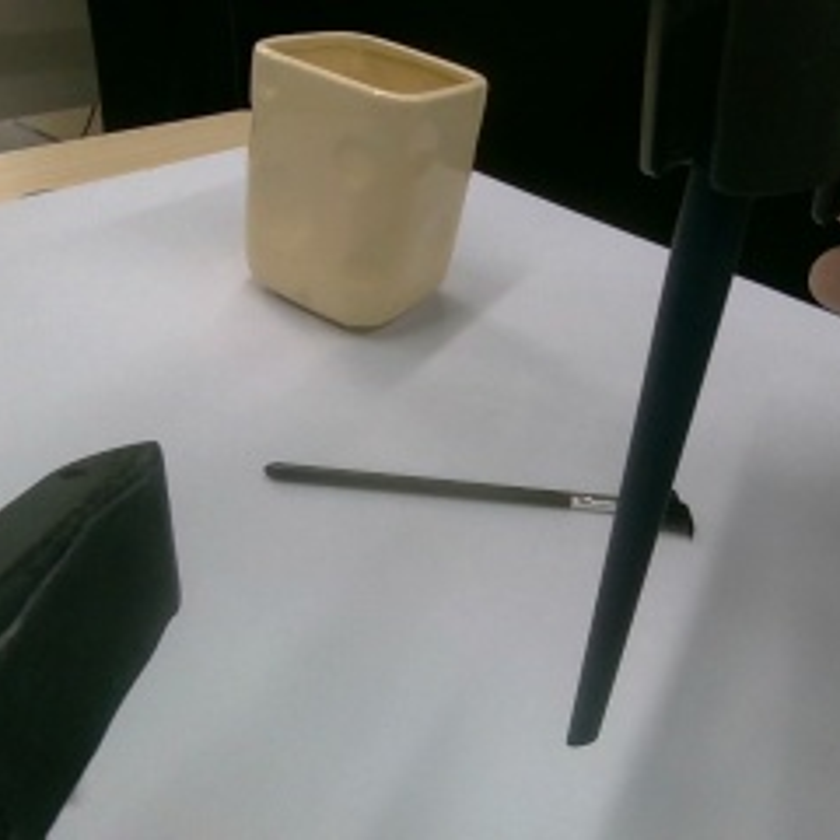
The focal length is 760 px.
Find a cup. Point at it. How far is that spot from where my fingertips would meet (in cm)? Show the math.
Where the fingertips would meet: at (517, 471), depth ≈ 11.4 cm
Cup: at (365, 110), depth ≈ 29.3 cm
Forward = object depth - fingertip depth = 29.3 - 11.4 = 17.9 cm
Right of the fingertips ≈ -4.3 cm
Down from the fingertips ≈ -12.8 cm
Straight-line distance = sqrt(forward^2 + right^2 + down^2) = sqrt(17.9^2 + (-4.3)^2 + (-12.8)^2) = 22.4 cm
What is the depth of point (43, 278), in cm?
34.0
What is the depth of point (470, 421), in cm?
32.1
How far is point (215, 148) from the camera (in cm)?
54.7
